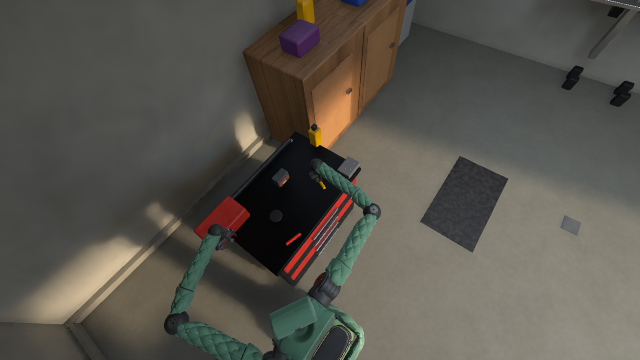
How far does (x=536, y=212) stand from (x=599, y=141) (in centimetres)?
147.0

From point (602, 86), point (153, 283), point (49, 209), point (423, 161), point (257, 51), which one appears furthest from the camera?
point (602, 86)

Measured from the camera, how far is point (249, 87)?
3.122m

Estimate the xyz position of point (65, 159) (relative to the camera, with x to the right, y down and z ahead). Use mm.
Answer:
(-1889, -152, 1990)

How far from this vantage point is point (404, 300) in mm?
2658

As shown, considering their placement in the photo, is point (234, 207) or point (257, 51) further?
point (257, 51)

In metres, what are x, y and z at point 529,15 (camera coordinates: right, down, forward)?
(3.015, -2.368, 3.860)

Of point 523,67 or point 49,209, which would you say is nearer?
point 49,209

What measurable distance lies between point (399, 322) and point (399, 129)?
2.396m

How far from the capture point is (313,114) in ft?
9.226

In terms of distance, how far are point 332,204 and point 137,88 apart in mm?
1828

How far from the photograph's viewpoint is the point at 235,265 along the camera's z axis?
294.6 cm

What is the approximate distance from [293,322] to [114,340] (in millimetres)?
2602

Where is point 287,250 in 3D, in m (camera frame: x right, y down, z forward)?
(-0.252, 0.546, 2.078)

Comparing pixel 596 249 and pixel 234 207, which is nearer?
pixel 234 207

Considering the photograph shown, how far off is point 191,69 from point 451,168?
10.130 feet

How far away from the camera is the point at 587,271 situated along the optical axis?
2.675 m

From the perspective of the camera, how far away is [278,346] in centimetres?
130.2

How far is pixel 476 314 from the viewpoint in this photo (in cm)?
255.6

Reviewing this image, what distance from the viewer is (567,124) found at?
3576 millimetres

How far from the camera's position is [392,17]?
3142 mm

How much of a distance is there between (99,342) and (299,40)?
3498mm

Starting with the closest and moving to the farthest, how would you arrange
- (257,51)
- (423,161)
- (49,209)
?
1. (49,209)
2. (257,51)
3. (423,161)
